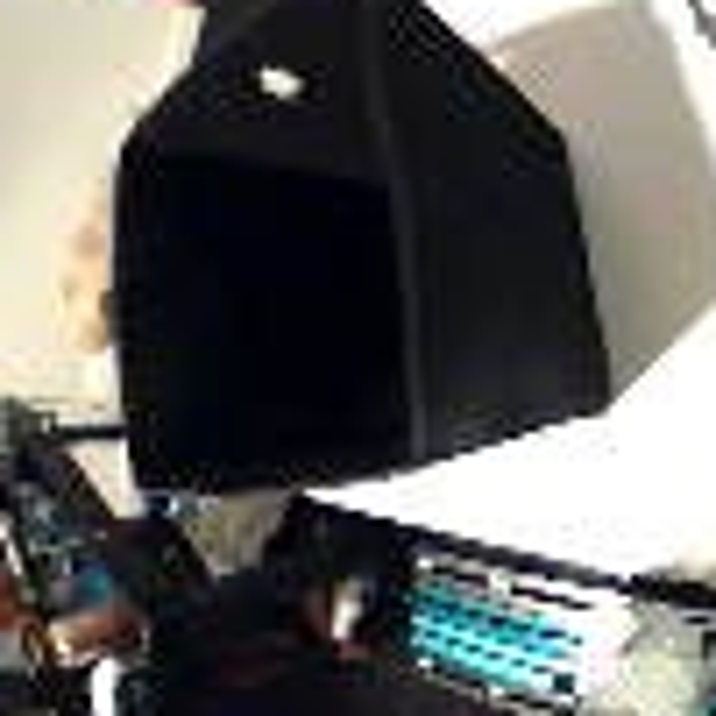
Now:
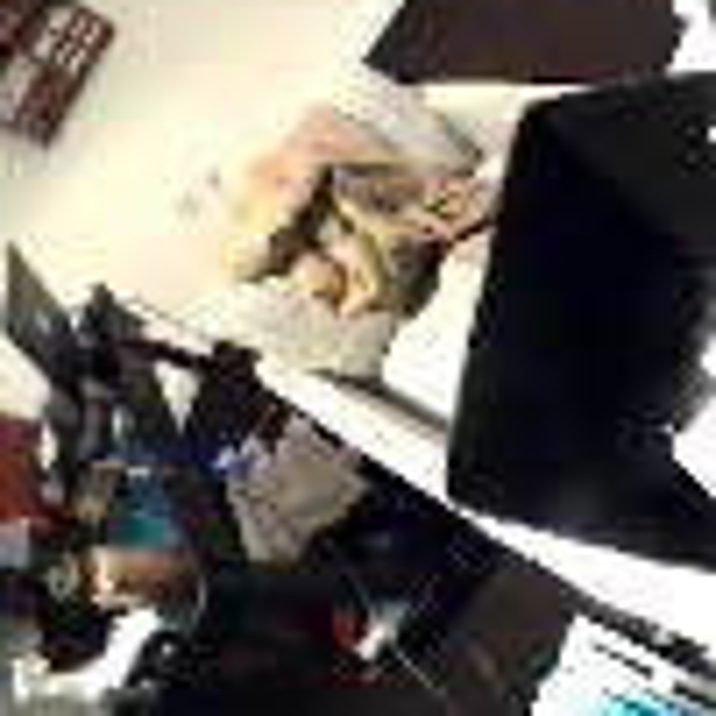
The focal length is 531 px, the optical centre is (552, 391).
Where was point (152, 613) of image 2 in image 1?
[112, 659]
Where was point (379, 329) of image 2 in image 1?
hidden
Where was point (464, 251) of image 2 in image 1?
hidden
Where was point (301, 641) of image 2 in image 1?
[294, 639]
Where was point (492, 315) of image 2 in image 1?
moved
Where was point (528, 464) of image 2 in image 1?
[216, 433]
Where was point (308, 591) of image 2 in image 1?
[240, 596]
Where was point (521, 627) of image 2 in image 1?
hidden
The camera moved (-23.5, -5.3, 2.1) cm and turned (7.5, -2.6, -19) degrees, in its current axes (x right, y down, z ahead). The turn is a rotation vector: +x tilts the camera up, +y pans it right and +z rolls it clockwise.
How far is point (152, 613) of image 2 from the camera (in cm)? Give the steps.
In image 1: (112, 659)
Lens distortion: too large to triangulate
Depth by eye ≈ 61.9 cm
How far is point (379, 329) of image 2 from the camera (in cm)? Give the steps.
In image 1: hidden, so can't triangulate
Depth by eye ≈ 115.9 cm
